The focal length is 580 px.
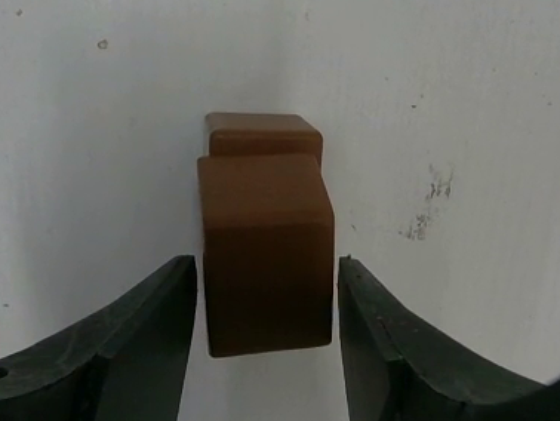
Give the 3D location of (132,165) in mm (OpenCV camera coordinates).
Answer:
(-44, -13, 173)

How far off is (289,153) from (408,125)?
2.06 inches

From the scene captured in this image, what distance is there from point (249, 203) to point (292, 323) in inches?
1.20

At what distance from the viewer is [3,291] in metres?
0.178

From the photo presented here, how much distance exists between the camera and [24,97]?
0.529 ft

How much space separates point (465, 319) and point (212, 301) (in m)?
0.119

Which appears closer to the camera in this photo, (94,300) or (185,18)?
(185,18)

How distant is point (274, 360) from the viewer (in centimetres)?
20.4

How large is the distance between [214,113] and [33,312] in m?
0.084

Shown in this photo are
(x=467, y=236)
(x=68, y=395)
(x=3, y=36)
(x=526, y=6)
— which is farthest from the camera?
(x=467, y=236)

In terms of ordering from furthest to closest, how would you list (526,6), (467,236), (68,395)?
(467,236) > (526,6) > (68,395)

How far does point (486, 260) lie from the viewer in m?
0.207

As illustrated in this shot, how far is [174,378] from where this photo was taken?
0.126m

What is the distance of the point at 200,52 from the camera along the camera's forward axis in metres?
0.166

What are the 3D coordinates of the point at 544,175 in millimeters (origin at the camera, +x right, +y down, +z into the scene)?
(92, -12, 200)

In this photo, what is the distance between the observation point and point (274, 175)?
139 millimetres

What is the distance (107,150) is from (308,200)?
0.071 m

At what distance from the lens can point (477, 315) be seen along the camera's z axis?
0.214m

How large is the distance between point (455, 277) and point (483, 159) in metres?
0.043

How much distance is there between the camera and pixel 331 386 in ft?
0.695

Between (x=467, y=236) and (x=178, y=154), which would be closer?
(x=178, y=154)

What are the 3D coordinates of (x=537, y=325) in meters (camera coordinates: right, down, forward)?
(0.098, 0.044, 0.220)

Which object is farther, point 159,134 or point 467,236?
point 467,236
